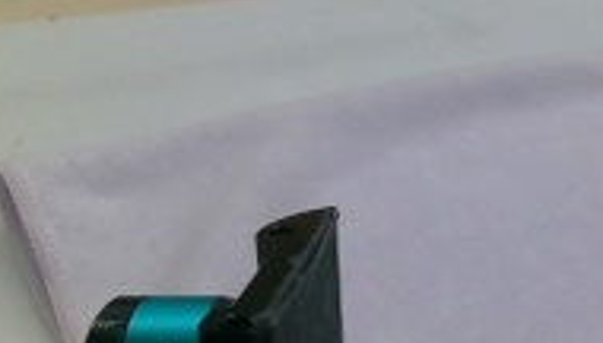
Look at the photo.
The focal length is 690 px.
Query: Find the distance between the point at (49, 128) and the camera. Reply in plain English.
Result: About 0.280 m.
Query: Report the depth value at the point at (99, 246). Reply in plain English.
Result: Looks like 0.232 m.
Query: Which object lies further away from the lens, the point at (315, 169) or the point at (477, 87)? Reply in plain English.
Result: Farther: the point at (477, 87)
Query: Pick the farther one: the point at (207, 115) or the point at (560, 306). Reply in plain English.
Result: It's the point at (207, 115).
Query: The point at (128, 242): less than 0.4 m from camera? Write 1 for yes and 0 for no.
Result: 1
